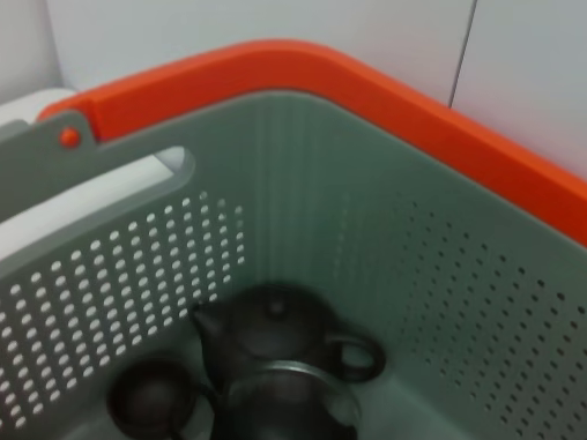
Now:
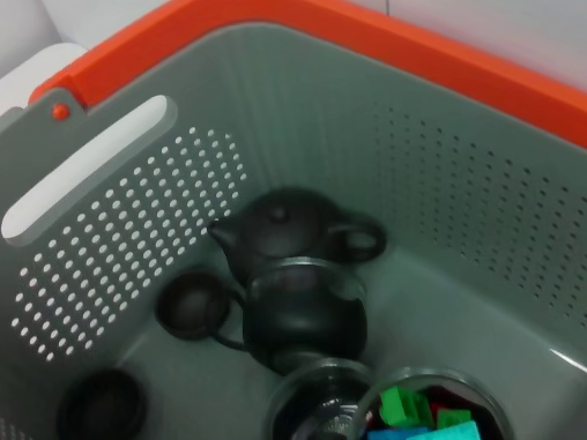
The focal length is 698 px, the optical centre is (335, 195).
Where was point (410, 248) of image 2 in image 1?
[410, 376]
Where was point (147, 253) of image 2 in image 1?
[115, 325]
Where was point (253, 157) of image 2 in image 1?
[257, 240]
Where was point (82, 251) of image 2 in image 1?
[45, 306]
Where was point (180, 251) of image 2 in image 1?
[152, 330]
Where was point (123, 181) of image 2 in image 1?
[113, 235]
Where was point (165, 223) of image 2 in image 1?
[145, 294]
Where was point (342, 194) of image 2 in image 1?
[345, 300]
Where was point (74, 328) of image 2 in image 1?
[10, 398]
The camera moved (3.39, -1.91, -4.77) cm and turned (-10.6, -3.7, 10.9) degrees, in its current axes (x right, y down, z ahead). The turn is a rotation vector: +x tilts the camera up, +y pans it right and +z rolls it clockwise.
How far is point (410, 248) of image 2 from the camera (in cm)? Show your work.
Same point in image 1: (410, 376)
Lens distortion: small
With the camera's turn undone = (410, 376) rotated by (10.6, 3.7, -10.9) degrees = (473, 224)
Parallax in x = 473 - 410 = 63 px
Pixels from centre = 473 - 335 = 138 px
Depth = (focal length × move right - pixels from centre × move ahead) / parallax = (698 × 3.39 - 138 × (-4.77)) / 63 = (2366.22 - (-658.26)) / 63 = 3024.48 / 63 = 48.0 cm
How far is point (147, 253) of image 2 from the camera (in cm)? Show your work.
Same point in image 1: (115, 325)
Lens distortion: small
With the camera's turn undone = (115, 325) rotated by (10.6, 3.7, -10.9) degrees = (183, 227)
Parallax in x = 183 - 147 = 36 px
Pixels from centre = 183 - 335 = -152 px
Depth = (focal length × move right - pixels from centre × move ahead) / parallax = (698 × 3.39 - (-152) × (-4.77)) / 36 = (2366.22 - 725.04) / 36 = 1641.18 / 36 = 45.6 cm
